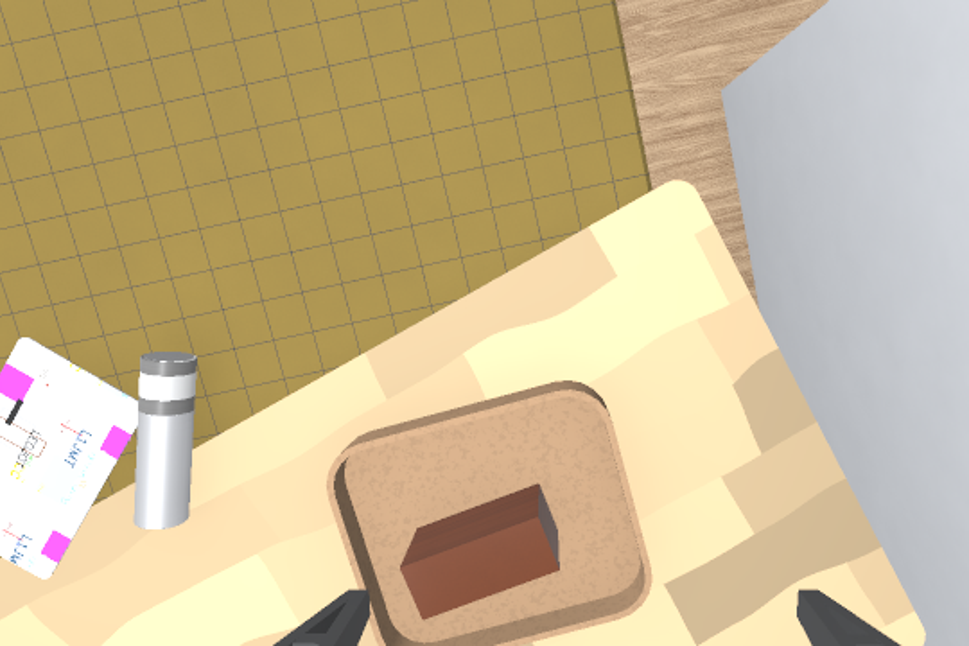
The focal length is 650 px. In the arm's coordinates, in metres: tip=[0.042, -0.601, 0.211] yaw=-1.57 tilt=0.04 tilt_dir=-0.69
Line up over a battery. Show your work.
Battery: at (164, 438)
Going straight down, the gripper lands at: (567, 444)
Offset right in the image ≈ -0.150 m
Offset up in the image ≈ 0.009 m
Image right, in the arm's axes = (cos(yaw), sin(yaw)) = (cos(-1.57), sin(-1.57)) = (0.001, -1.000)
Image up, in the arm's axes = (-sin(yaw), cos(yaw)) = (1.000, 0.001)
Move = offset right × image right + offset up × image up = -0.150 × (0.001, -1.000) + 0.009 × (1.000, 0.001) = (0.009, 0.150) m
New position = tip + move = (0.042, -0.601) + (0.009, 0.150) = (0.051, -0.451) m
Length of the move = √(0.009² + 0.150²) = 0.150 m
Lined up before moving (within 0.02 m)? 0.150 ≥ 0.02, so no
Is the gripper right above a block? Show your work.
Block: at (481, 551)
Going straight down, the gripper lands at: (567, 444)
Offset right in the image ≈ -0.032 m
Offset up in the image ≈ -0.028 m
Image right, in the arm's axes = (cos(yaw), sin(yaw)) = (cos(-1.57), sin(-1.57)) = (0.001, -1.000)
Image up, in the arm's axes = (-sin(yaw), cos(yaw)) = (1.000, 0.001)
Move = offset right × image right + offset up × image up = -0.032 × (0.001, -1.000) + (-0.028) × (1.000, 0.001) = (-0.028, 0.032) m
New position = tip + move = (0.042, -0.601) + (-0.028, 0.032) = (0.014, -0.569) m
Length of the move = √((-0.028)² + 0.032²) = 0.043 m
Lined up (within 0.02 m)? 0.043 ≥ 0.02, so no
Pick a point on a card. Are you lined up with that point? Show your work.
Card: at (47, 453)
Going straight down, the gripper lands at: (567, 444)
Offset right in the image ≈ -0.206 m
Offset up in the image ≈ -0.001 m
Image right, in the arm's axes = (cos(yaw), sin(yaw)) = (cos(-1.57), sin(-1.57)) = (0.001, -1.000)
Image up, in the arm's axes = (-sin(yaw), cos(yaw)) = (1.000, 0.001)
Move = offset right × image right + offset up × image up = -0.206 × (0.001, -1.000) + (-0.001) × (1.000, 0.001) = (-0.001, 0.206) m
New position = tip + move = (0.042, -0.601) + (-0.001, 0.206) = (0.041, -0.395) m
Length of the move = √((-0.001)² + 0.206²) = 0.206 m
Lined up (within 0.02 m)? 0.206 ≥ 0.02, so no
